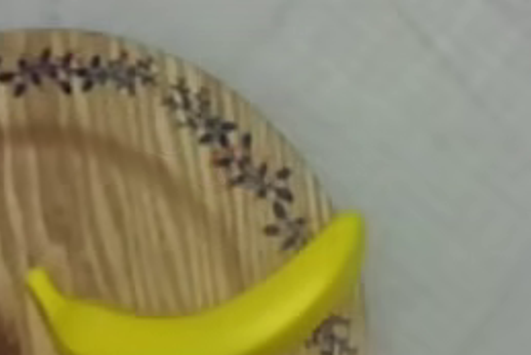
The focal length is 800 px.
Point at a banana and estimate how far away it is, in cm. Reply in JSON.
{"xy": [191, 349], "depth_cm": 34.3}
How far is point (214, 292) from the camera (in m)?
0.366
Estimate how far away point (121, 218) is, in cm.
37.0
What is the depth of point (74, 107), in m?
0.372
